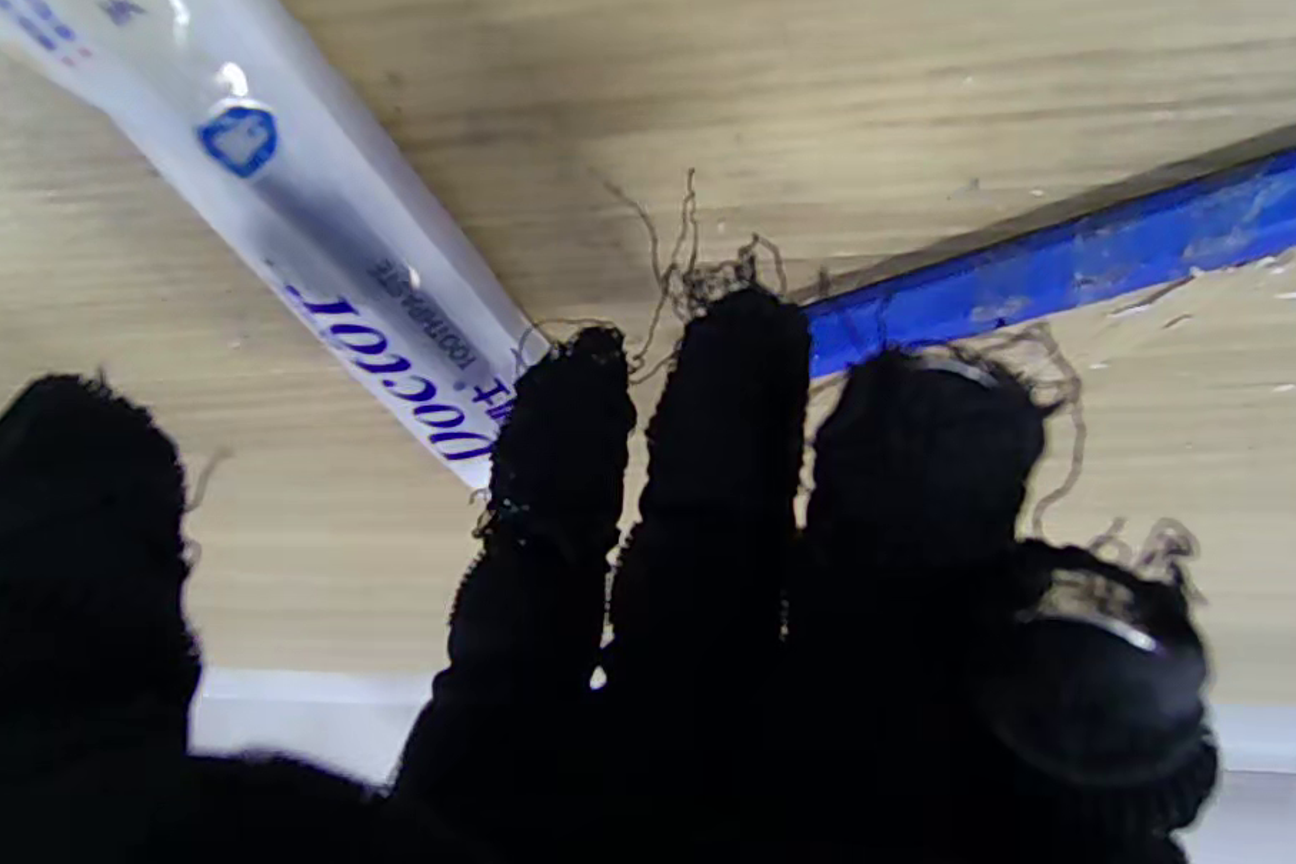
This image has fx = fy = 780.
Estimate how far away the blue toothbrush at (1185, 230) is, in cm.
12.3
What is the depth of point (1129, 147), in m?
0.120
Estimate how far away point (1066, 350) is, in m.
0.165
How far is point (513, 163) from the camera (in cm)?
13.2
